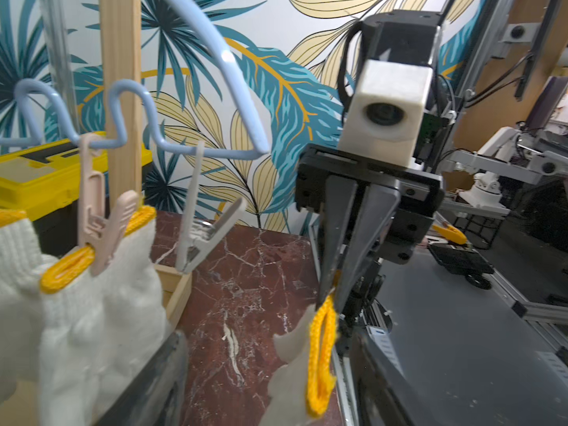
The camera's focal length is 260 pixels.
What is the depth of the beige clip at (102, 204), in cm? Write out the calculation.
Physical span ≈ 3.3 cm
Edge pixels: (78, 204), (137, 205)
Span in the image = √((137 - 78)² + (205 - 204)²) = 59 px
Distance from the camera = focal length × physical span / span in the image = 260 × 3.3 / 59 = 14.5 cm
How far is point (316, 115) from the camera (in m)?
0.719
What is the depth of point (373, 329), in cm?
54.5
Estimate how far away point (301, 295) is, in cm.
59.3
